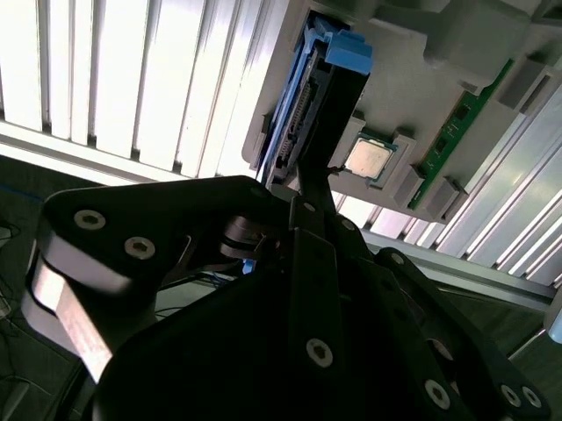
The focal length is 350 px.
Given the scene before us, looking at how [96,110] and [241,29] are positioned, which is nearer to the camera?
[241,29]

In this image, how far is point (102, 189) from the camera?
0.086m

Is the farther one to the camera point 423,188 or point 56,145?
point 56,145

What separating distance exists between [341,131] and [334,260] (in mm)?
69

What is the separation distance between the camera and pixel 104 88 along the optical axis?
0.288 metres

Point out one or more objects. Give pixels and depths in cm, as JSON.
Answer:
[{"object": "blue side rail", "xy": [344, 52], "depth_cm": 11.8}]

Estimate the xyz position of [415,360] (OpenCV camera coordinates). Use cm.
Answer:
(2.8, 3.1, 7.1)

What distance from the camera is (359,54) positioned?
118mm

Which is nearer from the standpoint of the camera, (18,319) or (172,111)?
(172,111)

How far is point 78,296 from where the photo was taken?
71 millimetres

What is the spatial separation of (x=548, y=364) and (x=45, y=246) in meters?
2.249

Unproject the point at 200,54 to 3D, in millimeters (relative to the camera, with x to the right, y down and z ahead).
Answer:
(-62, -121, 272)

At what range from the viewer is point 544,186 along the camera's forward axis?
1.066ft

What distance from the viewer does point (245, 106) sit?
294 mm

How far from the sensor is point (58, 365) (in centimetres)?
193.6

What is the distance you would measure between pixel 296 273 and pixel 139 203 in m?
0.043

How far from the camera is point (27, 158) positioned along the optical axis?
1.065ft

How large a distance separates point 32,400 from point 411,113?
2.794 metres
